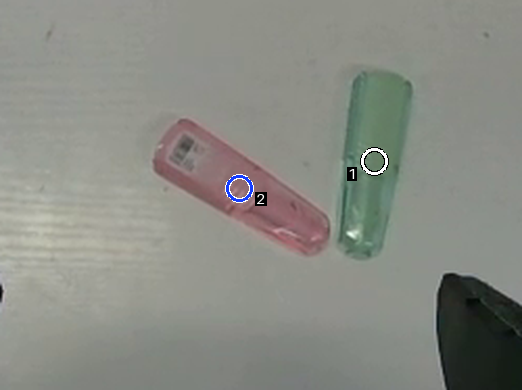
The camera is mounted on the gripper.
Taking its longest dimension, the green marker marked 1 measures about 85 mm.
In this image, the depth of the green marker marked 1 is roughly 368 mm.
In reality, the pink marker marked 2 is 26 mm wide.
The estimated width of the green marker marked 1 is 26 mm.
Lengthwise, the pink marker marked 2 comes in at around 86 mm.
